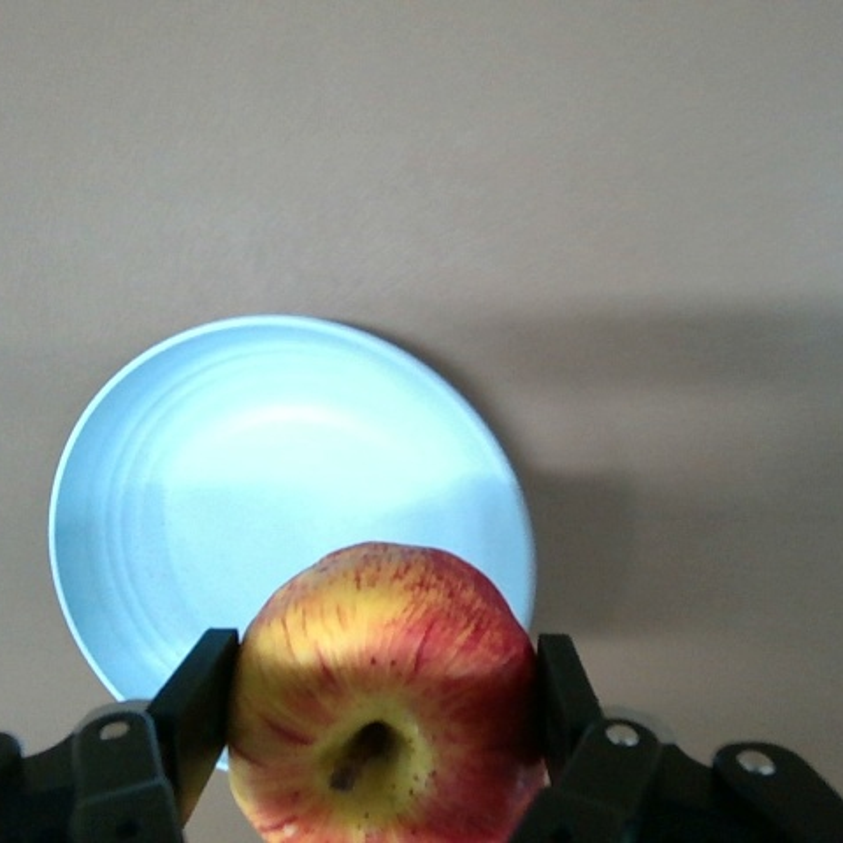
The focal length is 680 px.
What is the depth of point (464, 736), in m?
0.132
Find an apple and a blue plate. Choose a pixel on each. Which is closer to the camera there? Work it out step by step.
Apple: pixel (383, 701), depth ≈ 13.2 cm
Blue plate: pixel (255, 446), depth ≈ 28.6 cm
Comparison: 13.2 < 28.6
Closer to the camera: apple
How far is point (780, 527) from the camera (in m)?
0.273
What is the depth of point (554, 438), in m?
0.277
